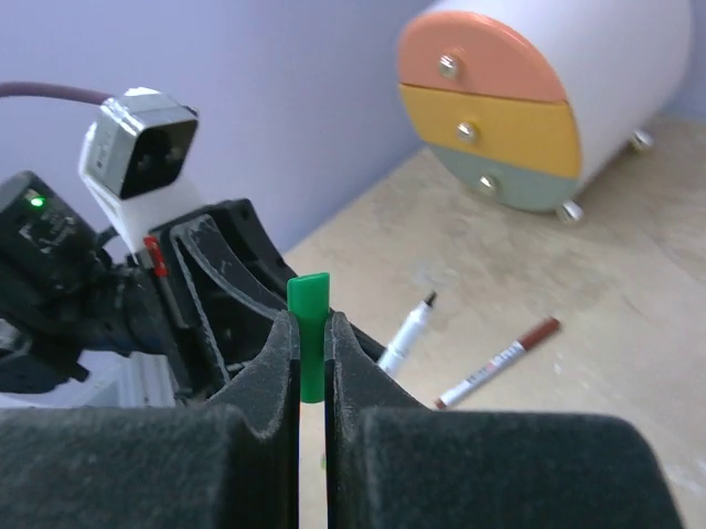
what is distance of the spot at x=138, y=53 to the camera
Around 0.572 m.
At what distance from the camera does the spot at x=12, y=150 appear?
Around 0.553 m.
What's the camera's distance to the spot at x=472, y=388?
Around 0.466 m.
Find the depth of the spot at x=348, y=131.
Around 0.755 m.
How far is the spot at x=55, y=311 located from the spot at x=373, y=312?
Around 0.385 m.
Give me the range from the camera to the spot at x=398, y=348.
Around 0.221 m.
